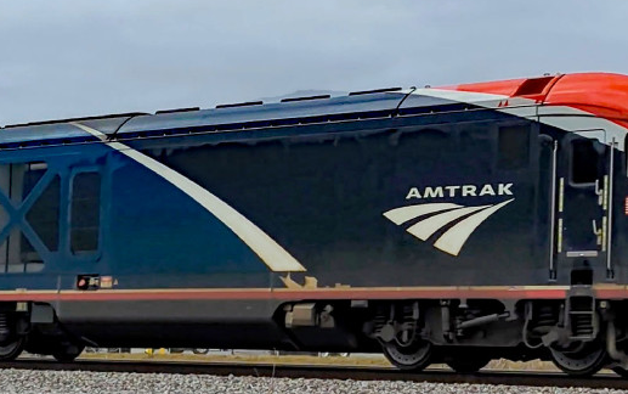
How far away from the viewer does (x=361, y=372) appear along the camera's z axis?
646 inches

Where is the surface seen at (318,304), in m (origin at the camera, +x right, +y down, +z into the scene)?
(0.07, 1.48, 17.33)

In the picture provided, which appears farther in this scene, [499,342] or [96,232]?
[96,232]

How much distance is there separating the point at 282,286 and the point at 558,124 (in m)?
4.49

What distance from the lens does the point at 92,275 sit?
19.4 m

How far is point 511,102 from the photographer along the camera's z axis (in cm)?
1604

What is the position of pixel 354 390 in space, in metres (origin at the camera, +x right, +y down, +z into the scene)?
(0.45, 2.19, 14.22)

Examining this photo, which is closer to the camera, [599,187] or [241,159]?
[599,187]

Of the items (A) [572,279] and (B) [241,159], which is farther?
(B) [241,159]

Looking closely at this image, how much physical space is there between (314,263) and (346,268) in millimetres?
544

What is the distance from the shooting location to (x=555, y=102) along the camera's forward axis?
620 inches

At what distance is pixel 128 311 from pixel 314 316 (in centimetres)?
329

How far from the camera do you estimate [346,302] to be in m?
17.1

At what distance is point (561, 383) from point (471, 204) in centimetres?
265

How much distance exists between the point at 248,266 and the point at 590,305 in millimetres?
5123

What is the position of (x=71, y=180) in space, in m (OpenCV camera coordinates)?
(-3.79, -0.25, 19.93)

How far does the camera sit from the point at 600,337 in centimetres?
1537

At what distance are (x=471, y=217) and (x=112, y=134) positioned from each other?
6.34 meters

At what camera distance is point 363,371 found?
1657 cm

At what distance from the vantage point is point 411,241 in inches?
652

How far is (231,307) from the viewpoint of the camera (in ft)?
58.8
